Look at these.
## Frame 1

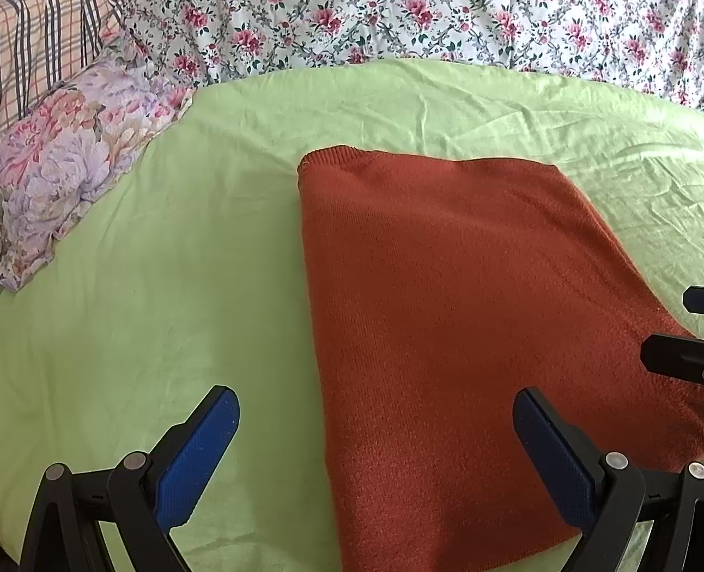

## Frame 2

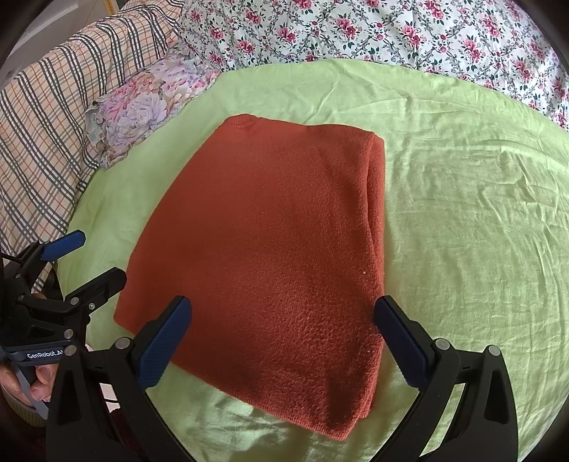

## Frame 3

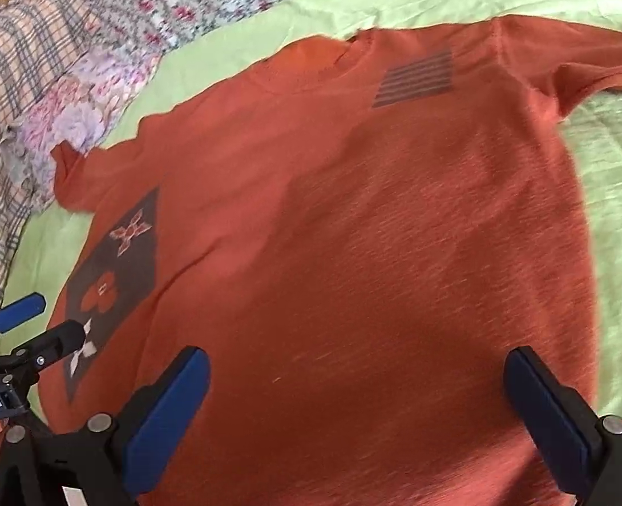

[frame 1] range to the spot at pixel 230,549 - 0.13 metres.
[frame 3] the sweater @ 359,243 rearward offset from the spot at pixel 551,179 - 0.05 metres.
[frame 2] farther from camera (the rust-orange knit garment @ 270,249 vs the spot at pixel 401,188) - The spot at pixel 401,188.
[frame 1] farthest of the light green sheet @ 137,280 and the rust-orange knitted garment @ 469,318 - The light green sheet.
